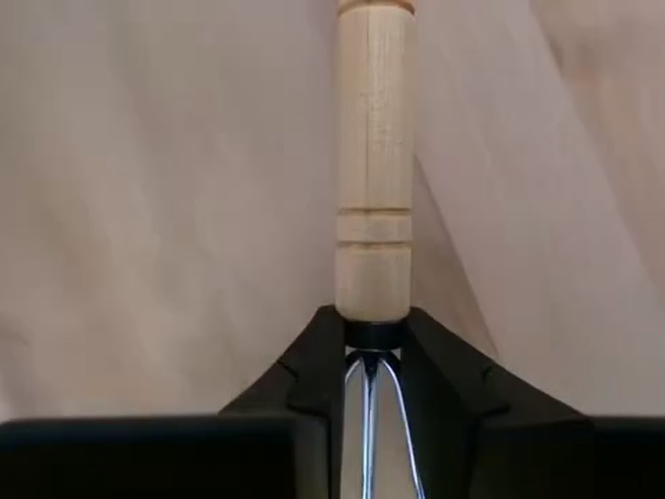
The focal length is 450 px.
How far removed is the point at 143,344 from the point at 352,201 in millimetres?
76

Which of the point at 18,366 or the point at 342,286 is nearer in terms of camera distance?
the point at 342,286

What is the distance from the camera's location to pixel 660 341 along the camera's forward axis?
0.116 m

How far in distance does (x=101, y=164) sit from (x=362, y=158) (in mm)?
82

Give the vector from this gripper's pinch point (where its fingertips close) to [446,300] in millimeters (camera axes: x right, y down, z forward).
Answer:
(21, -6, 12)

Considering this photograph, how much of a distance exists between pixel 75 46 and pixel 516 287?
5.64 inches

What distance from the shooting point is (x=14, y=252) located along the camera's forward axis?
12.9 centimetres

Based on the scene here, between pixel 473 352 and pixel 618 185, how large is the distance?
77mm

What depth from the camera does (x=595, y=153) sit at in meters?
0.122

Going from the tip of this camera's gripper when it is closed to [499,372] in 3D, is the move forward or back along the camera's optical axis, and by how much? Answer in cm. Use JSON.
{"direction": "back", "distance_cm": 3.8}

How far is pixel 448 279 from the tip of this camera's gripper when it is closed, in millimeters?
28

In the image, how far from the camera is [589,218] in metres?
0.121

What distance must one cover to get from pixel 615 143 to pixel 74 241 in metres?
0.154

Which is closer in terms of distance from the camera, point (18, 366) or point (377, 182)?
point (377, 182)

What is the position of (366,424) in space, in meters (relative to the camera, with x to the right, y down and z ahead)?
(0.008, 0.042, 0.107)

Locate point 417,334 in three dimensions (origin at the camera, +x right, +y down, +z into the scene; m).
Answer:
(0.017, 0.017, 0.087)

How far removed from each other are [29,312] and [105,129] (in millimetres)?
57

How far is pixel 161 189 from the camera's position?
128mm

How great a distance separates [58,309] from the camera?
0.128m

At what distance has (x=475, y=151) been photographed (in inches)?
4.87

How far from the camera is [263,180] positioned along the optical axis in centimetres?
12.6

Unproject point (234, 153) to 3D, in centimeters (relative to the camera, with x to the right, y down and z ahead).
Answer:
(-2.8, -2.7, 12.7)

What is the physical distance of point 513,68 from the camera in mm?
124

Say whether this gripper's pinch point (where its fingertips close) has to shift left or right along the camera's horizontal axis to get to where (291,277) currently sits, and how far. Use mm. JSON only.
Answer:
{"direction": "left", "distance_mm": 21}
